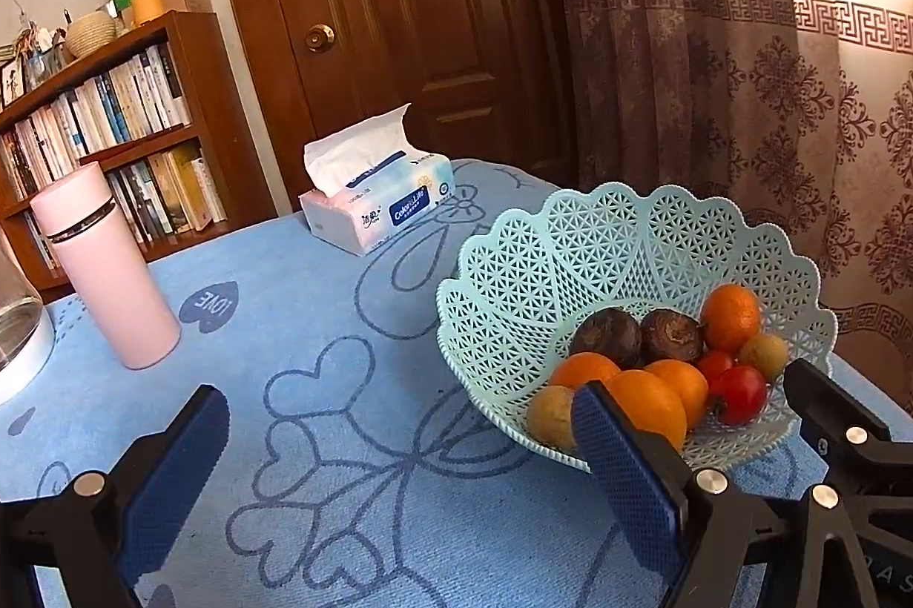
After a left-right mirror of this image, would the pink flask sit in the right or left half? Right.
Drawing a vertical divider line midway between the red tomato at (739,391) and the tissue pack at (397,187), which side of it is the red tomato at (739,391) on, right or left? Right.
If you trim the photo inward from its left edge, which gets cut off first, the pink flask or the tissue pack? The pink flask.
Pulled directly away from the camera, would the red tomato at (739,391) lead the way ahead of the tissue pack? No.
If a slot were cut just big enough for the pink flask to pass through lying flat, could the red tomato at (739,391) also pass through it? Yes.
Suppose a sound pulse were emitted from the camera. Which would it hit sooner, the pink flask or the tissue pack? The pink flask.
